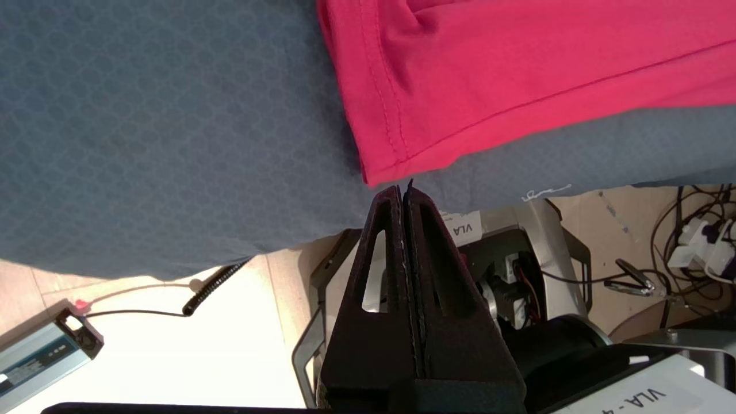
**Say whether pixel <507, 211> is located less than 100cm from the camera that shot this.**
yes

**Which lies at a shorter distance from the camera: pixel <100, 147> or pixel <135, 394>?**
pixel <100, 147>

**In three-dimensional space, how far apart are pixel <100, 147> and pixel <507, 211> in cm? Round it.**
around 58cm

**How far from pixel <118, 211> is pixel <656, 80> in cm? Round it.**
around 30cm

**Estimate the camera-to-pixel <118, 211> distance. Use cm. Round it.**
around 18cm

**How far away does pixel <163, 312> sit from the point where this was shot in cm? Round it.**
around 71cm

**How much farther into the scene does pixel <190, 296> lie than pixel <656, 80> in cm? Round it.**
around 53cm

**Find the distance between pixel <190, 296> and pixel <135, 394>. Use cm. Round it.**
around 24cm

